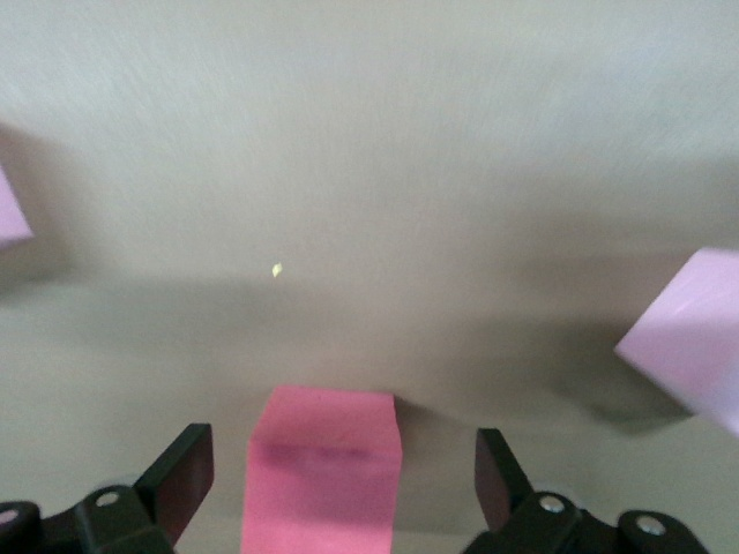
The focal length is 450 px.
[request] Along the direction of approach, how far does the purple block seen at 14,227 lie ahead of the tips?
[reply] approx. 0.057m
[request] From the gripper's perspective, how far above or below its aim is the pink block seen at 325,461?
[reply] down: 0.006m
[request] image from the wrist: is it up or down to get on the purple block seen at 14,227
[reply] up
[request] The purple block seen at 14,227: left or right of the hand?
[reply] left
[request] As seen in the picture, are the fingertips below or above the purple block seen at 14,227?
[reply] below
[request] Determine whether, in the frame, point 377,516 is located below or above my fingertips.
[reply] below
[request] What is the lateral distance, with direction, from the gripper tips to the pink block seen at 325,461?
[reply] left: 0.008m
